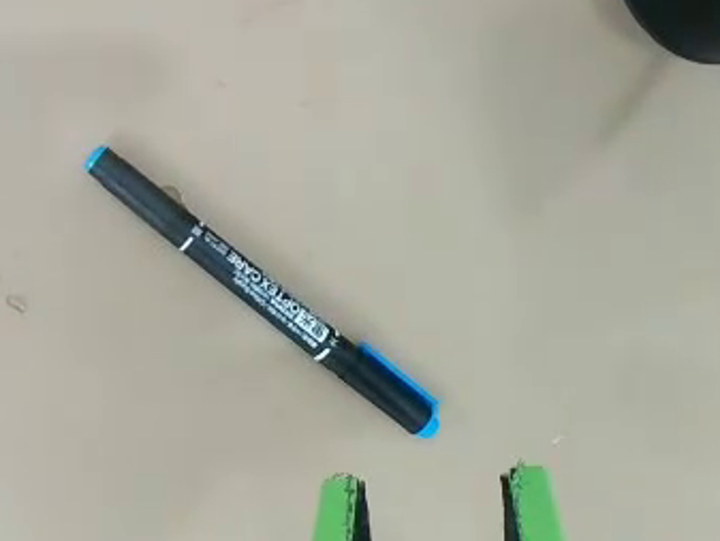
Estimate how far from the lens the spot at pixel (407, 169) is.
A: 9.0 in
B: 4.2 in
A
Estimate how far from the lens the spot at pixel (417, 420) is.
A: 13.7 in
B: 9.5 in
B
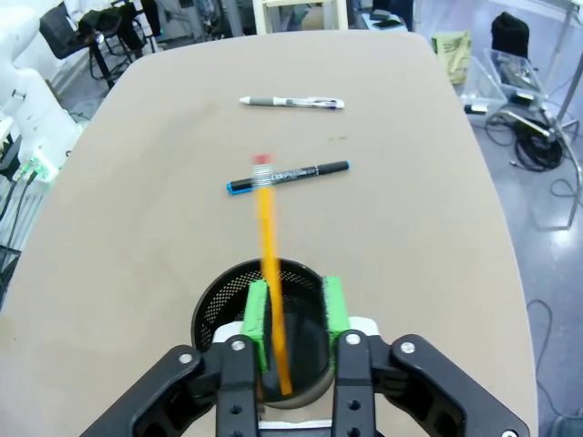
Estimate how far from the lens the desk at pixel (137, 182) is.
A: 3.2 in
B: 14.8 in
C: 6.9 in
B
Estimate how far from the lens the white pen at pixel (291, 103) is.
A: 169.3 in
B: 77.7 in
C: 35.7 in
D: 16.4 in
D
